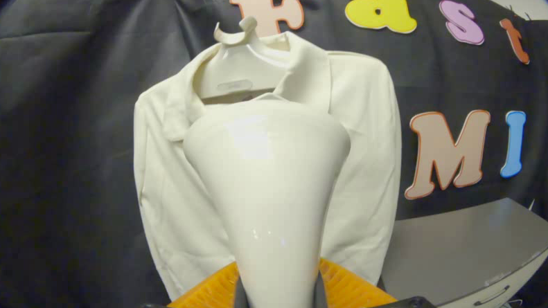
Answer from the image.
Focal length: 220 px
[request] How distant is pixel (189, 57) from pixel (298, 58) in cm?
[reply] Approximately 54.1 cm.
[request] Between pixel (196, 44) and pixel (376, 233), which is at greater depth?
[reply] Pixel (196, 44).
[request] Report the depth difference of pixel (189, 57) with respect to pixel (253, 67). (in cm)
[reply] Approximately 36.3 cm.
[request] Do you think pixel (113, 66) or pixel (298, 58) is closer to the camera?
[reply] Pixel (298, 58).
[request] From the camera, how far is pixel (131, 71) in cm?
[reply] Approximately 47.1 cm.
